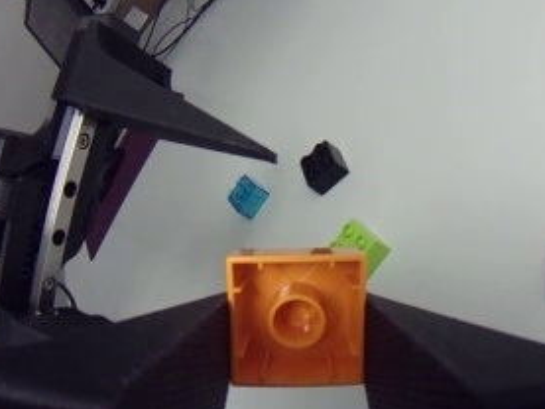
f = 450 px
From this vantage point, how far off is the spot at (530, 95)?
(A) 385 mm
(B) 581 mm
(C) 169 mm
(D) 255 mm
(D) 255 mm
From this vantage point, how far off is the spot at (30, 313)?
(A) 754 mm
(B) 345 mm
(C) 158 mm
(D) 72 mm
(C) 158 mm
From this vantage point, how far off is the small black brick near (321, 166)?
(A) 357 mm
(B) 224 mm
(A) 357 mm
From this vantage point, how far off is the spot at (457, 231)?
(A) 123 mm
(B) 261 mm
(B) 261 mm
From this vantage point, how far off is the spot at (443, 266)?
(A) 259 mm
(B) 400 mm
(A) 259 mm
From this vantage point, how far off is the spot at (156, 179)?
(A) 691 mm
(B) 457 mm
(A) 691 mm
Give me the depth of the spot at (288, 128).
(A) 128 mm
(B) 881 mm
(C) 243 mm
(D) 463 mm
(D) 463 mm
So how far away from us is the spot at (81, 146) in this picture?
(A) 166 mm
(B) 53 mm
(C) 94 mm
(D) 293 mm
(A) 166 mm
